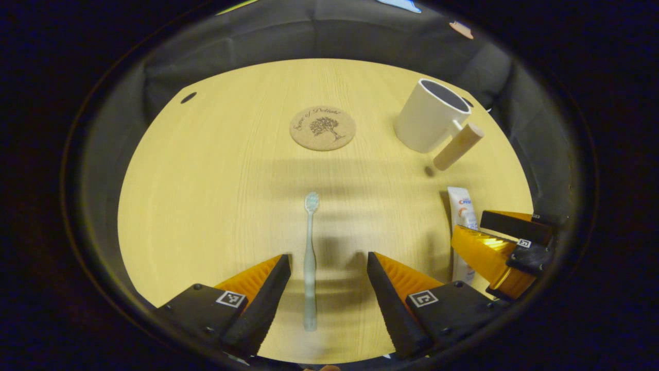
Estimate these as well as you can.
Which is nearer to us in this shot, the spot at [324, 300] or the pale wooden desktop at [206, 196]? spot at [324, 300]
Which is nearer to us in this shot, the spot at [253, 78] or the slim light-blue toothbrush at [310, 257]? slim light-blue toothbrush at [310, 257]
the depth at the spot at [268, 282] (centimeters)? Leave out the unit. 9.6
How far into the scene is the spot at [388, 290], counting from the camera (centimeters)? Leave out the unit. 8.3
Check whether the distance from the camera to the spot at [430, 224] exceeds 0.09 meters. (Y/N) Y
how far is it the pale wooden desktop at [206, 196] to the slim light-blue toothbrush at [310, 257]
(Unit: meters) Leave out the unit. 0.181
